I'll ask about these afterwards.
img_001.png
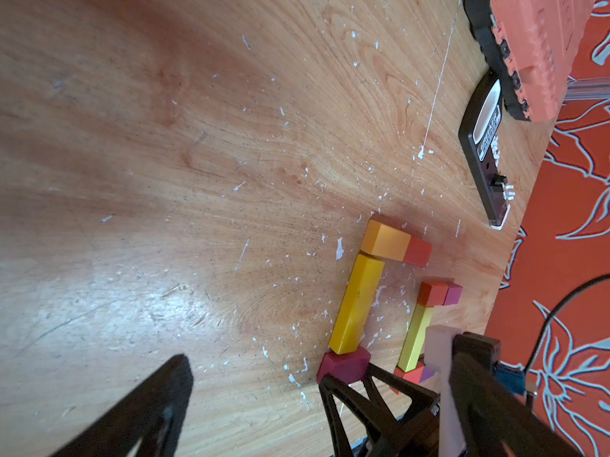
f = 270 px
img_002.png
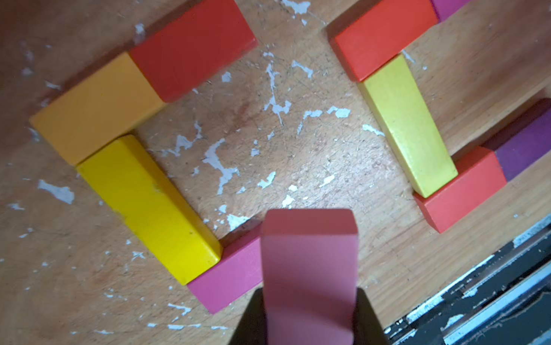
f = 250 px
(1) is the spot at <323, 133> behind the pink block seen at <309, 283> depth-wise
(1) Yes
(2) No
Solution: 1
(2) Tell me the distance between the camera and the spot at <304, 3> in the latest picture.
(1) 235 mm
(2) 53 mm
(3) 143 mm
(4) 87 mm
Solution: 3
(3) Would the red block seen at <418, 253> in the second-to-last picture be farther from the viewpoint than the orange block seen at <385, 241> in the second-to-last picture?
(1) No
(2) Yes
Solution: 2
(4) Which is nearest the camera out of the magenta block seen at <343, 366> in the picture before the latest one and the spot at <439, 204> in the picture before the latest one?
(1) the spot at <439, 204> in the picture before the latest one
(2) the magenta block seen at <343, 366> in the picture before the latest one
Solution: 2
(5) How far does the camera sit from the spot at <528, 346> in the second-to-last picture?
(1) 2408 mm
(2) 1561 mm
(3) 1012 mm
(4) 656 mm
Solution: 4
